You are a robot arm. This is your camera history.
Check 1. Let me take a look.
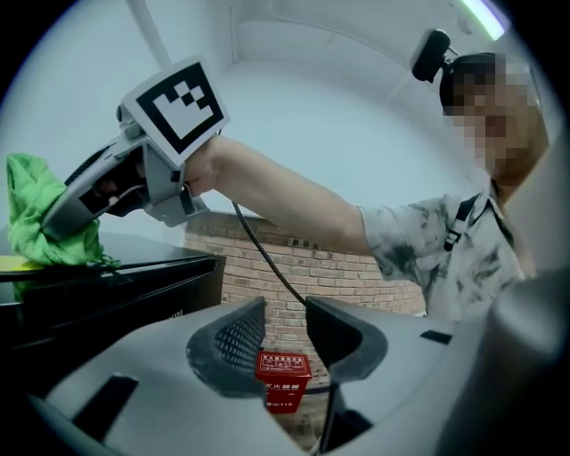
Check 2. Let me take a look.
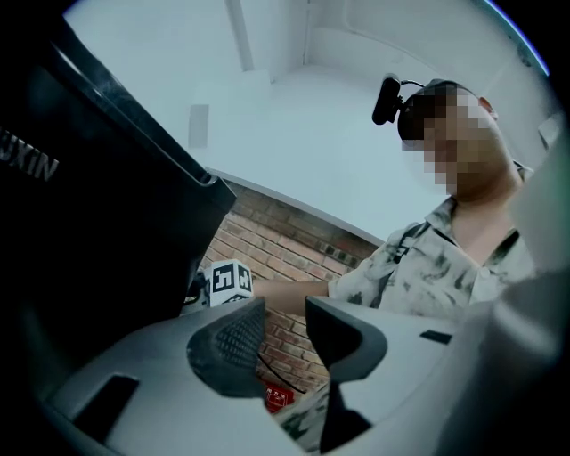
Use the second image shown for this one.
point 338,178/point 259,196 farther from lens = Point 259,196.
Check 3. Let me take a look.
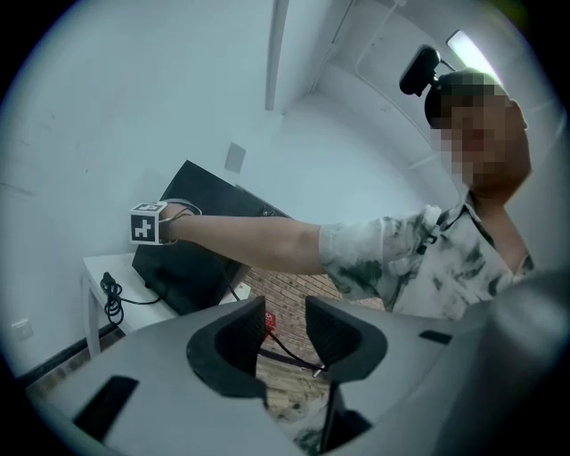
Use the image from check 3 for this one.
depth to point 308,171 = 48.6 inches.
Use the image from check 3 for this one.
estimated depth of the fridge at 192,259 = 14.3 inches.
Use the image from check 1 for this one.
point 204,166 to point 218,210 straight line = 24.1 inches.
